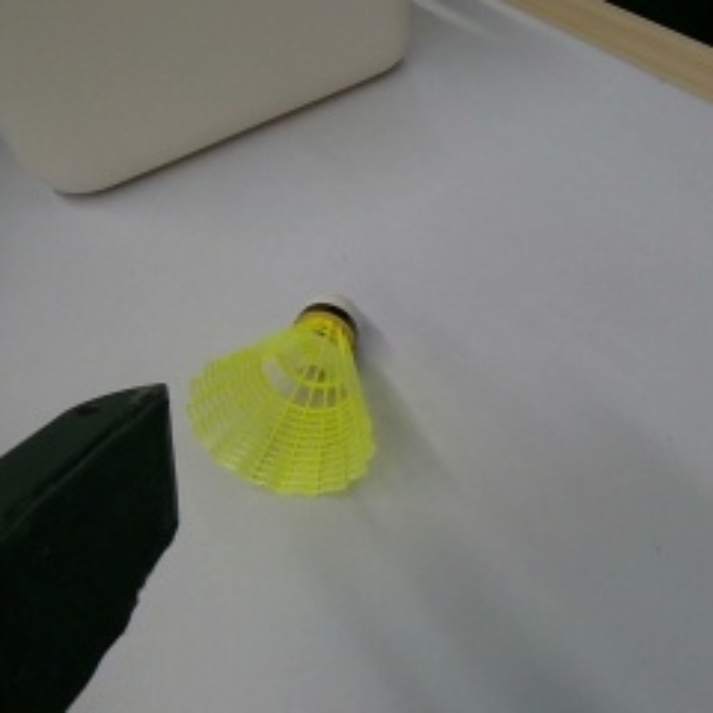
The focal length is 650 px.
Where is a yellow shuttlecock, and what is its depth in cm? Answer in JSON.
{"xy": [277, 408], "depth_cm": 24.7}
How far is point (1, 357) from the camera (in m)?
0.284
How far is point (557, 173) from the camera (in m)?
0.349
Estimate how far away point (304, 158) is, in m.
0.366
